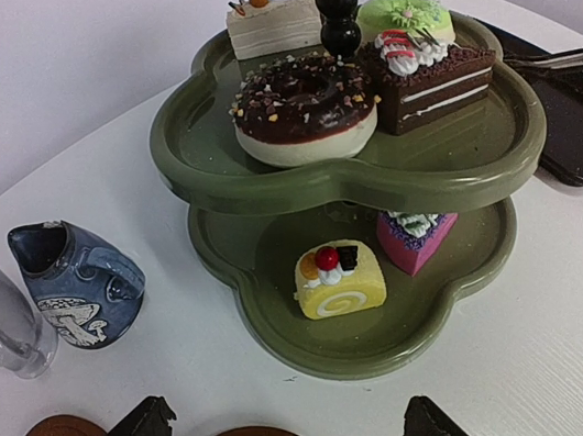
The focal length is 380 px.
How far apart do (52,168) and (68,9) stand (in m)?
0.213

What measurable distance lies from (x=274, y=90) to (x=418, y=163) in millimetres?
74

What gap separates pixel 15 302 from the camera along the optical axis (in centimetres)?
22.8

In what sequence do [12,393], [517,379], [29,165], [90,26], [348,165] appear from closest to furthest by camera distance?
[348,165]
[517,379]
[12,393]
[90,26]
[29,165]

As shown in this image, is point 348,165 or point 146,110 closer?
point 348,165

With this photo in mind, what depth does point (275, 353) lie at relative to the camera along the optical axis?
0.243m

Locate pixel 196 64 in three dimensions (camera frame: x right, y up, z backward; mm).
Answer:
(-66, 108, -243)

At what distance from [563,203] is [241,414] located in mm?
336

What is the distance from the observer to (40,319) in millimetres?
271

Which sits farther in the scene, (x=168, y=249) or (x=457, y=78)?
(x=168, y=249)

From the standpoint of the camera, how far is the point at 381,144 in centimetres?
17.2

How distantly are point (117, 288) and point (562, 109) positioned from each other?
530mm

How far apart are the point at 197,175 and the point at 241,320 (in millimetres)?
145

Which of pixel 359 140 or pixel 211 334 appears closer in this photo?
pixel 359 140

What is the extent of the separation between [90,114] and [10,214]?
18.2 cm

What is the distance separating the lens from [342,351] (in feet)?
0.791

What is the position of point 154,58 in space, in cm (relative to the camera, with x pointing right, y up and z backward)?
(-19.8, 23.2, -48.8)

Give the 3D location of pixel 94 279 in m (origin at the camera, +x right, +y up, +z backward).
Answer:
(-0.142, -0.044, -0.242)

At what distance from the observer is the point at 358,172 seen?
0.148 metres

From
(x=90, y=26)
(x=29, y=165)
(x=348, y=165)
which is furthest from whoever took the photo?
(x=29, y=165)

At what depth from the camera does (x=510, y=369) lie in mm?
217

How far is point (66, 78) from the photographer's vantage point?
0.420 meters

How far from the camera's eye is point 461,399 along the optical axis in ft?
0.694
